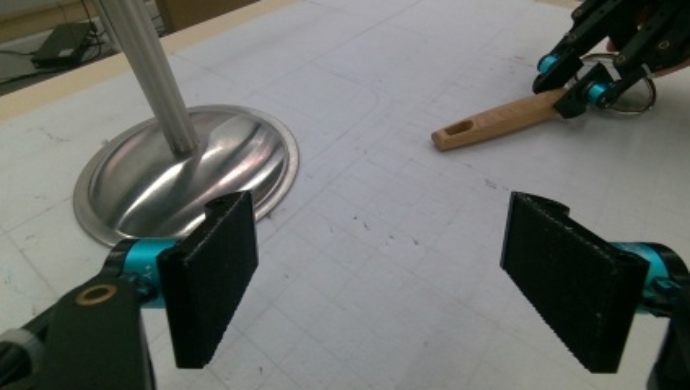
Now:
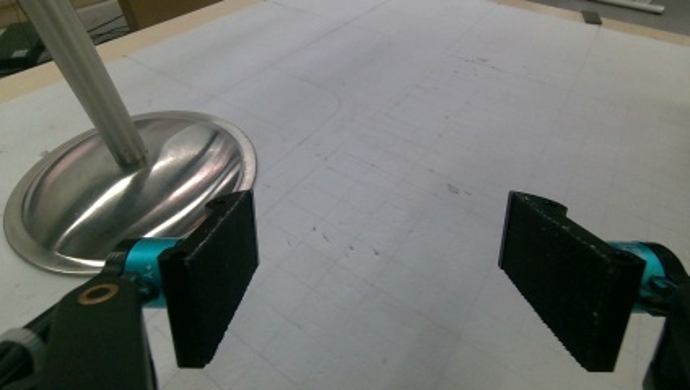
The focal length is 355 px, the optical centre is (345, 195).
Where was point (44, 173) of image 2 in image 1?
[106, 159]
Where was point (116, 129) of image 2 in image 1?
[173, 119]
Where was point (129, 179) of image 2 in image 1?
[180, 166]
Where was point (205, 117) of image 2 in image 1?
[249, 111]
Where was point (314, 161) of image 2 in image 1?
[354, 154]
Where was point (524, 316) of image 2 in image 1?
hidden
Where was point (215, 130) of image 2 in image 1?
[257, 123]
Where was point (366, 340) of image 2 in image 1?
[407, 323]
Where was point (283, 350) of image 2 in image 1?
[328, 328]
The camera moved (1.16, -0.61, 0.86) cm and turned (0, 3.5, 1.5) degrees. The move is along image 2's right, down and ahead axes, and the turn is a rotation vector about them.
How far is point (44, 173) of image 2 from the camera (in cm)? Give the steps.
Match in image 1: (106, 159)
Lens distortion: small
With the camera's turn undone = (106, 159) rotated by (0, -3.5, -1.5) degrees = (72, 164)
Shift in x = 72 − 44 = 28 px
Pixels from centre = 72 − 345 = -273 px
Depth = (focal length × move right − pixels from centre × move ahead) / shift = (355 × 1.16 − (-273) × 0.86) / 28 = (411.8 − (-234.78)) / 28 = 646.58 / 28 = 23.1 cm
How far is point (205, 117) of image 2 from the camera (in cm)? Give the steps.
Match in image 1: (249, 111)
Lens distortion: small
With the camera's turn undone = (249, 111) rotated by (0, -3.5, -1.5) degrees = (223, 112)
Shift in x = 223 − 205 = 18 px
Pixels from centre = 223 − 345 = -122 px
Depth = (focal length × move right − pixels from centre × move ahead) / shift = (355 × 1.16 − (-122) × 0.86) / 18 = (411.8 − (-104.92)) / 18 = 516.72 / 18 = 28.7 cm
